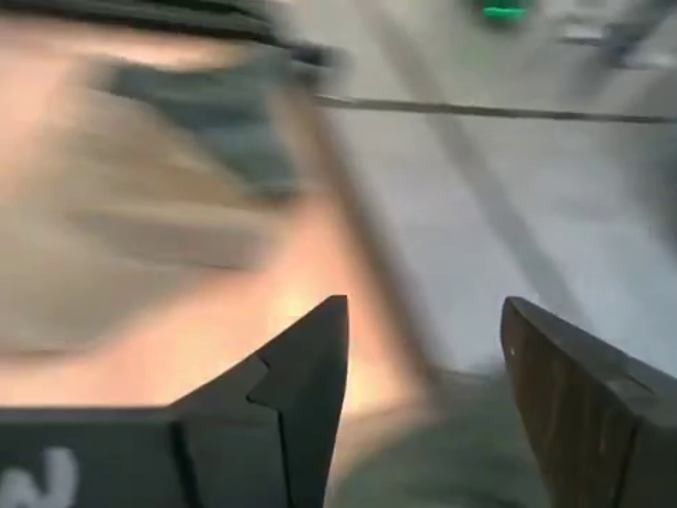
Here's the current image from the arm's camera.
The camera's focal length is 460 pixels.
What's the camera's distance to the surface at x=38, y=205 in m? Depth: 0.39 m.
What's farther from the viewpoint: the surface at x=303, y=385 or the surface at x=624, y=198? The surface at x=624, y=198 is deeper.
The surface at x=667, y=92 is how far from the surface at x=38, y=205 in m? 3.94 m or so.
